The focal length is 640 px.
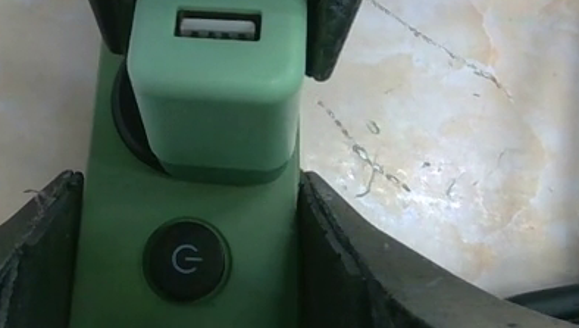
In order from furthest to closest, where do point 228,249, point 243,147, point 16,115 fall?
1. point 16,115
2. point 228,249
3. point 243,147

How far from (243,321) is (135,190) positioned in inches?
1.30

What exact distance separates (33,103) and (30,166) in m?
0.018

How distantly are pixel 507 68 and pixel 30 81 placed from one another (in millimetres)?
130

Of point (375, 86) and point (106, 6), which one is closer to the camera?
point (106, 6)

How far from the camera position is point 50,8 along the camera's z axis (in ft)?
0.560

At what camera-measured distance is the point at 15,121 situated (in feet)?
0.525

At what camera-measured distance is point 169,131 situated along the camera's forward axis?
99 mm

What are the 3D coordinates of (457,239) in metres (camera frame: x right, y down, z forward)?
(0.040, 0.018, 0.166)

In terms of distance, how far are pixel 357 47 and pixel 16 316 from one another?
121mm

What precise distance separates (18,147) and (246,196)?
6.9cm

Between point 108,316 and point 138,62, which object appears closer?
point 138,62

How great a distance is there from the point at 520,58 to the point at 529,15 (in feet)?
0.047

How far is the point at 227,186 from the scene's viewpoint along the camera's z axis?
12.9 cm

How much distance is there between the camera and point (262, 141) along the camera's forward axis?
0.339ft

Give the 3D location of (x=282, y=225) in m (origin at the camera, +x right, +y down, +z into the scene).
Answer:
(-0.002, 0.012, 0.129)

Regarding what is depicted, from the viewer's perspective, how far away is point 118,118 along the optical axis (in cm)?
12.8

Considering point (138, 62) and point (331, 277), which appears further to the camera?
point (331, 277)

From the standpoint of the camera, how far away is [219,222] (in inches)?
5.00

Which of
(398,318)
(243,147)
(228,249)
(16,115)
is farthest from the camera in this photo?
(16,115)

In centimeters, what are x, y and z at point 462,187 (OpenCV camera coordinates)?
(4.3, 0.6, 17.0)

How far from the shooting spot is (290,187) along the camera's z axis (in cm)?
13.1

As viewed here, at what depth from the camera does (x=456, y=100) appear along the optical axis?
177 mm
